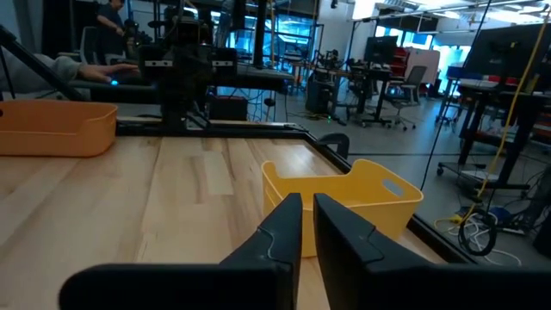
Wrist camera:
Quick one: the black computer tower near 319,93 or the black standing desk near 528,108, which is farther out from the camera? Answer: the black computer tower
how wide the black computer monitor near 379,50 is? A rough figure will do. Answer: 18 inches
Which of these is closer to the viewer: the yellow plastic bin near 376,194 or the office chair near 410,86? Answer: the yellow plastic bin
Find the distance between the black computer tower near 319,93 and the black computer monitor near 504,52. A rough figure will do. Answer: 120 inches
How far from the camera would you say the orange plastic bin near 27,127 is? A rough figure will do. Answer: 23 inches
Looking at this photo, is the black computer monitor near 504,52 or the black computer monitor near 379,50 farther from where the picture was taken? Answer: the black computer monitor near 379,50
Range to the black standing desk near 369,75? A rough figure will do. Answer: 174 inches
